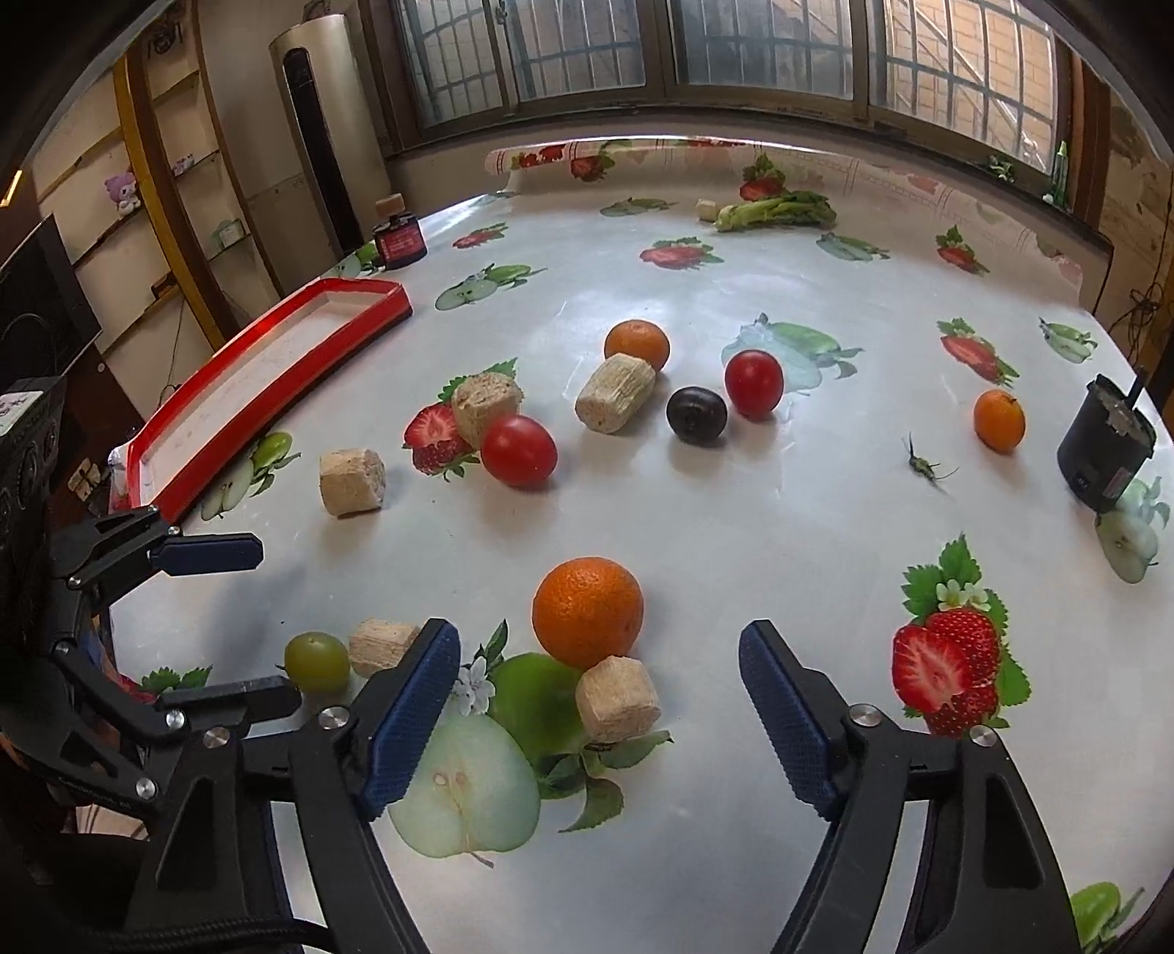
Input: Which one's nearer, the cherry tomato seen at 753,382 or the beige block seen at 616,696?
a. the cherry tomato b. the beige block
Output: b.
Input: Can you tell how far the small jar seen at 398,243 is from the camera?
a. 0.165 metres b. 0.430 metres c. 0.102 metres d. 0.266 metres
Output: b.
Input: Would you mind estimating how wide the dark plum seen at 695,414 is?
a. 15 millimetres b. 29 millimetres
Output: b.
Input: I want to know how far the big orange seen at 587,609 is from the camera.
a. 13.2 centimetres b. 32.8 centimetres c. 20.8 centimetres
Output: a.
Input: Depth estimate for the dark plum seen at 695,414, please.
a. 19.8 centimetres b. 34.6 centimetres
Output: a.
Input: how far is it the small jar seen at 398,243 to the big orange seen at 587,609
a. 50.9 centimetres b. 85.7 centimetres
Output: a.
